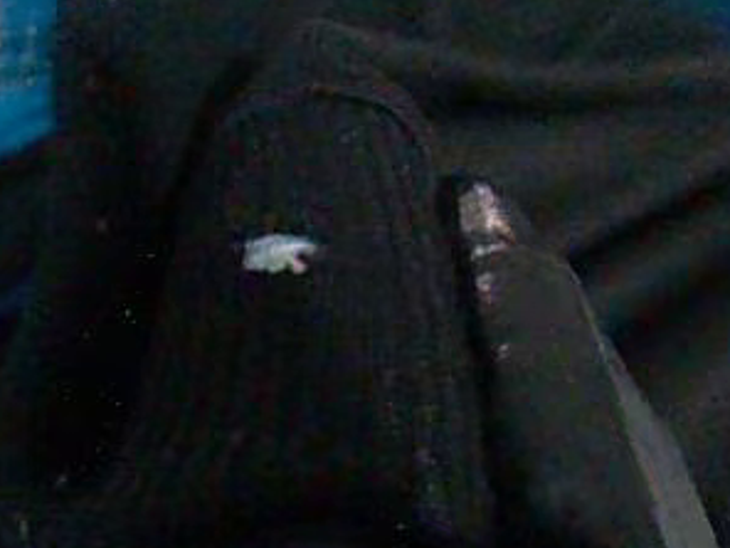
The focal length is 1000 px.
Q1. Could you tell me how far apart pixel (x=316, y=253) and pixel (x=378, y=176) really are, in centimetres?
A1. 0.9 centimetres

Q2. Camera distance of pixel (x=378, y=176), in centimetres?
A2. 7.0 centimetres

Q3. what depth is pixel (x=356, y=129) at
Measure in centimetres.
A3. 7.2 centimetres

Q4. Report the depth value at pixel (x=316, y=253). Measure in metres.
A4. 0.064 metres

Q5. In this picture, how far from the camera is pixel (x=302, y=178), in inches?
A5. 2.7 inches

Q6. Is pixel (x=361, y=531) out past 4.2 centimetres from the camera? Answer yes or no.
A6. yes

